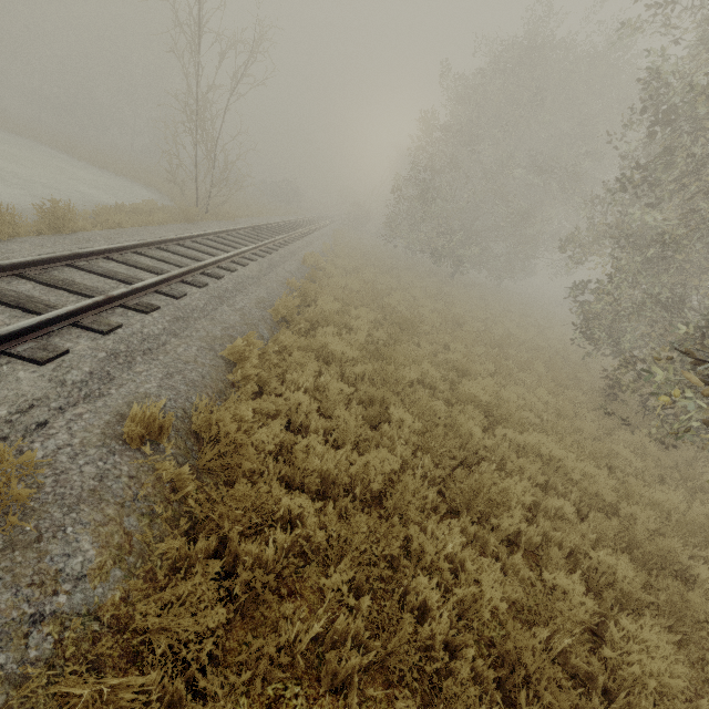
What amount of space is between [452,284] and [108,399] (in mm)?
22359

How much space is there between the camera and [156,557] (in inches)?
113

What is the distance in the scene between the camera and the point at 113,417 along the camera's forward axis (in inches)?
145

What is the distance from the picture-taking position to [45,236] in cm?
804

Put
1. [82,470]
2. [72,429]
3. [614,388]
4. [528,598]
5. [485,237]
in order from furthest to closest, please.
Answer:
[485,237] → [614,388] → [528,598] → [72,429] → [82,470]

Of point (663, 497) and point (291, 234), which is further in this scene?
point (291, 234)

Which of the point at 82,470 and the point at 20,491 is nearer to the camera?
the point at 20,491

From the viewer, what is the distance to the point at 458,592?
132 inches

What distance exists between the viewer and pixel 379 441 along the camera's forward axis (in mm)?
5344

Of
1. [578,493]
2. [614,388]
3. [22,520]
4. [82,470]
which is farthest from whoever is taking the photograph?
[614,388]

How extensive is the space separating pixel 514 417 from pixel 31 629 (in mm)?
6820

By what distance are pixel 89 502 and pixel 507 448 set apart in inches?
227

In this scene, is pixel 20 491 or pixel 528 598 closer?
pixel 20 491

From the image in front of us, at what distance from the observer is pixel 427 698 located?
8.98ft

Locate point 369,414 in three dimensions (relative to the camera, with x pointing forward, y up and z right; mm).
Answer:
(5930, -1010, 250)

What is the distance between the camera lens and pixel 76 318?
475 cm

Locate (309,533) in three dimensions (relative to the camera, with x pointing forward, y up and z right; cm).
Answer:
(354, -178, -45)

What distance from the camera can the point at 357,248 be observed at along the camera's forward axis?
81.8 ft

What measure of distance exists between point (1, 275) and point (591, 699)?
8669mm

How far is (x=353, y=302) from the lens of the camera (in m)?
11.9
